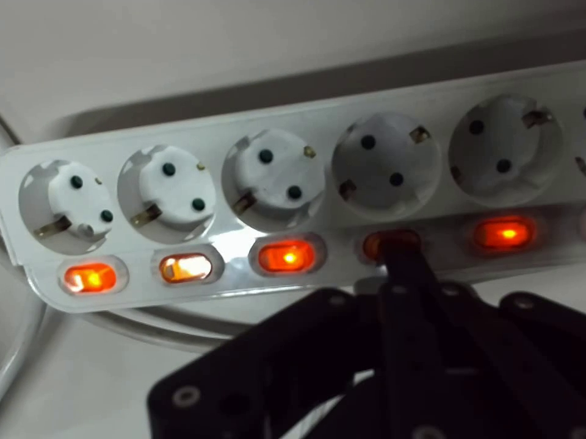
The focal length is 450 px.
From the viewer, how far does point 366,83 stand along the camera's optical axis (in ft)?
0.650

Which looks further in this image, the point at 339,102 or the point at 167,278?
the point at 167,278

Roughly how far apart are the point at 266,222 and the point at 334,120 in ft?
0.161

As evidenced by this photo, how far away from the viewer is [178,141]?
0.169m

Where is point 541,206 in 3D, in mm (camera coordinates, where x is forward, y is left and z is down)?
(158, -91, -5)

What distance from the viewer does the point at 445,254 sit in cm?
16.8

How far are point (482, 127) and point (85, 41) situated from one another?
17.4 cm

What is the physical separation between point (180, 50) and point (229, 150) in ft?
0.215

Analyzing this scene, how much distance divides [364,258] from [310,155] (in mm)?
45

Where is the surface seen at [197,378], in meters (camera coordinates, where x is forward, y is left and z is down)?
(0.091, 0.019, 0.032)

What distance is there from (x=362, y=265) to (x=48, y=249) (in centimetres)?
12.7

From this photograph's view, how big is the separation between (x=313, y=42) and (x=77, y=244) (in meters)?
0.133

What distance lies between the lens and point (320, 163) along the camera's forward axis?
16.6 cm

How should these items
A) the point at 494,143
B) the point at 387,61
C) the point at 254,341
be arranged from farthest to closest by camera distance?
the point at 387,61
the point at 494,143
the point at 254,341

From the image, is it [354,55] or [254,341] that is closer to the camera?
[254,341]

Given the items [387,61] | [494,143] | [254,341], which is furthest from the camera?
[387,61]

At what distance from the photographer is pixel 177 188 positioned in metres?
0.192

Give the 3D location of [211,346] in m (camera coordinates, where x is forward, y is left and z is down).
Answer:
(0.225, 0.040, 0.063)

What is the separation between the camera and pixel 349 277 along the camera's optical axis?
0.176 metres

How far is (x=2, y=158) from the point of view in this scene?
0.180 metres

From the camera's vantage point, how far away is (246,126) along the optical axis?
0.538 ft

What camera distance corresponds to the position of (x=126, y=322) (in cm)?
22.5
